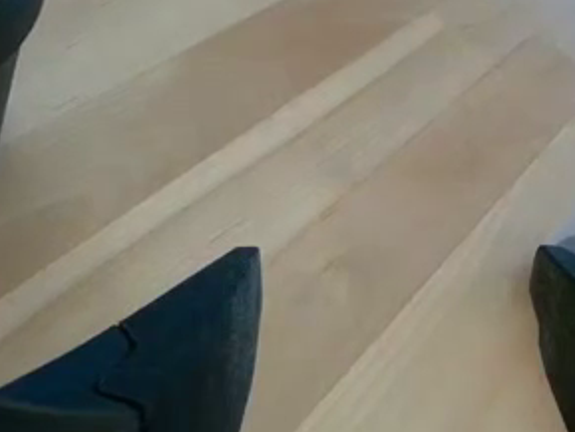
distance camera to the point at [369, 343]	9.6 inches
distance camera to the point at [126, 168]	9.9 inches
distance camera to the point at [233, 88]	11.2 inches
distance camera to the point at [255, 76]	11.4 inches
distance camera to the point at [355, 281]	10.0 inches
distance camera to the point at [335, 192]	10.7 inches
